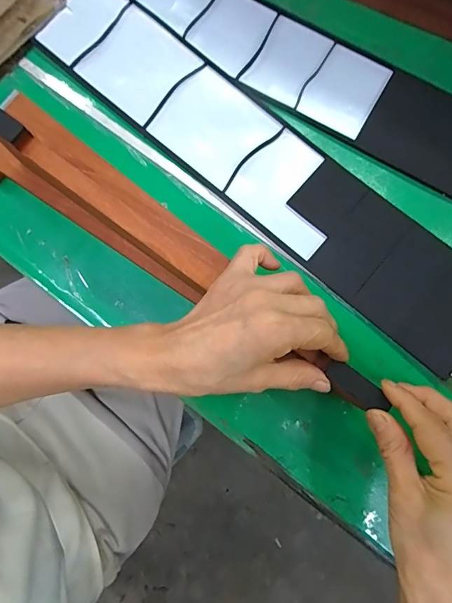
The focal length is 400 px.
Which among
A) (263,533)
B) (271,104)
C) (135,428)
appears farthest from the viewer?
(263,533)

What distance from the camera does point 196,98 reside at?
374 mm

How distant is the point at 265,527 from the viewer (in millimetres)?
957

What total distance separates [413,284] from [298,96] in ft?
0.68

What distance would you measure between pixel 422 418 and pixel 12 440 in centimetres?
34.5

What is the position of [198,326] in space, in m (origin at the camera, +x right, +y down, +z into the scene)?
(-0.016, 0.015, 0.246)

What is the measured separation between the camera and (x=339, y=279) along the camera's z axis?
349 millimetres

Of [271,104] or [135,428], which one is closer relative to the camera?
[271,104]

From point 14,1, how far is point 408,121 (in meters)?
0.41

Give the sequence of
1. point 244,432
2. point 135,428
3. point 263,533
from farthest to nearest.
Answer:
point 263,533, point 135,428, point 244,432

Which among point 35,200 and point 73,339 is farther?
point 35,200

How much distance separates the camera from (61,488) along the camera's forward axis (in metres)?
0.38

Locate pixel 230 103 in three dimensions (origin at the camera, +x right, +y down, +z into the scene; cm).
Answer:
(0.5, -18.9, 37.3)

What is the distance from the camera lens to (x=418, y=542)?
22.6cm

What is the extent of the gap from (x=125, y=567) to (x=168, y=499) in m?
0.16

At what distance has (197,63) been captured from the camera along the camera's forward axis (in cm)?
37.9

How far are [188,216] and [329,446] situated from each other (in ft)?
0.75

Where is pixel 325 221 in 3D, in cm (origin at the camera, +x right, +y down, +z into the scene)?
(8.9, -7.1, 35.4)

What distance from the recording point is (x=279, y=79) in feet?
1.25

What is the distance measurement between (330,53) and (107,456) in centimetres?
47.8

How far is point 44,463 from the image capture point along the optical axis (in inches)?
15.18

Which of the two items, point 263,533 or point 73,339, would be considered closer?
point 73,339

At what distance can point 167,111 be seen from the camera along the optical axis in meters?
0.37
